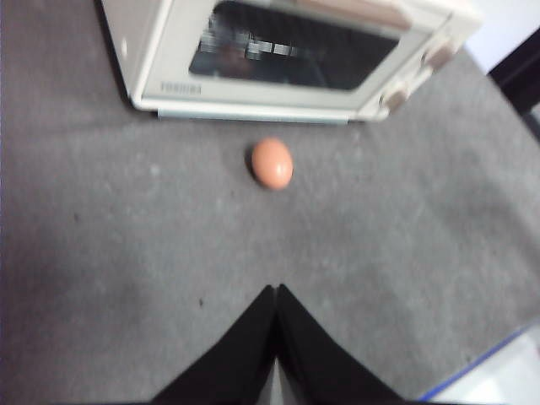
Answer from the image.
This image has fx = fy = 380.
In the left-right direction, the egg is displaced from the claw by 0.7cm to the left.
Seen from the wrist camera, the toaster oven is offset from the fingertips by 3.0cm to the right.
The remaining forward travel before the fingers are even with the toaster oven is 31.9cm.
